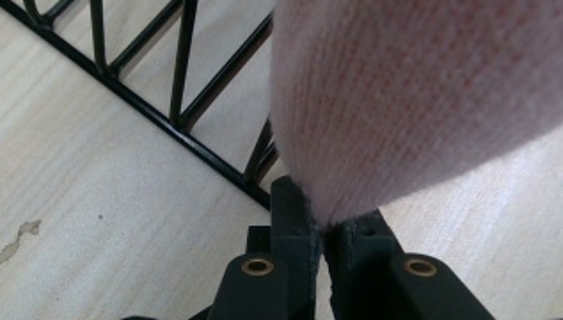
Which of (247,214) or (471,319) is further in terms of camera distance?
(247,214)

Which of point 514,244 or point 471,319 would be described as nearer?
point 471,319

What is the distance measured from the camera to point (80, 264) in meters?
0.12

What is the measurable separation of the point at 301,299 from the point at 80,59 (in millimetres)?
117

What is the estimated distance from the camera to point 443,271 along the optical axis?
7.0 centimetres

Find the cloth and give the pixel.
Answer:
[453, 82]

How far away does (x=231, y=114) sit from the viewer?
0.14 m

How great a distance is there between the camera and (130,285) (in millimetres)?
123

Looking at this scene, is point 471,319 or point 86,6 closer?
point 471,319

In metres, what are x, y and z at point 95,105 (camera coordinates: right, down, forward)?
(-0.067, -0.019, 0.138)

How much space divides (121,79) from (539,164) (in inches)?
6.06

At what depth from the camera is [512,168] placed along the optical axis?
0.14 meters

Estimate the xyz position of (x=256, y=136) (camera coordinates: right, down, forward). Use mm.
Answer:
(-9, -8, 137)

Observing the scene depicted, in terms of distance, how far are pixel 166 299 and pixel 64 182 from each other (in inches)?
2.11

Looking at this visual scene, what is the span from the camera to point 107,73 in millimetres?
138

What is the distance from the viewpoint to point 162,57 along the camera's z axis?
0.14 metres

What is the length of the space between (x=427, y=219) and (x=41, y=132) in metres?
0.14

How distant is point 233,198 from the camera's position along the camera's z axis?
0.13 meters
